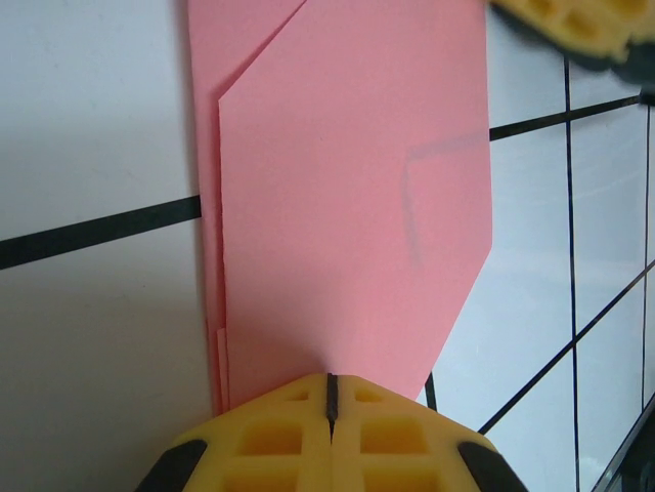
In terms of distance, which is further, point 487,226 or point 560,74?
point 560,74

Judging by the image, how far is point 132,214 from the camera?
6.8 cm

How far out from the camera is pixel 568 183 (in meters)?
0.166

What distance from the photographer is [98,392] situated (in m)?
0.067

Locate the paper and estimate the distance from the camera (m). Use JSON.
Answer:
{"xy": [348, 205], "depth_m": 0.095}

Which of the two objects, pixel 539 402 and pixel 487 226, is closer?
pixel 487 226

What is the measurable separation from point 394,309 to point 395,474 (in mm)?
53

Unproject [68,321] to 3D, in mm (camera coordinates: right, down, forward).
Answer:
(-41, 11, 63)

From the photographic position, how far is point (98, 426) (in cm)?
6.7

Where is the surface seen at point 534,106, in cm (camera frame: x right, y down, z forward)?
(7.5, -5.1, 14.3)

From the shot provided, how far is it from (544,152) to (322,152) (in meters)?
0.105

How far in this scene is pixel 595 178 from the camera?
0.182 metres

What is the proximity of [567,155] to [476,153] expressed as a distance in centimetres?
6.7

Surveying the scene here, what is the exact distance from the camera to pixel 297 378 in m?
0.091

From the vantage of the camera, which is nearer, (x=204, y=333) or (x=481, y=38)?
(x=204, y=333)

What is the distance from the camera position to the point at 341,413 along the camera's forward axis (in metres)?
0.073

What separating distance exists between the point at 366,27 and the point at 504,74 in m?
0.060

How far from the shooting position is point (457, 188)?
0.387 ft
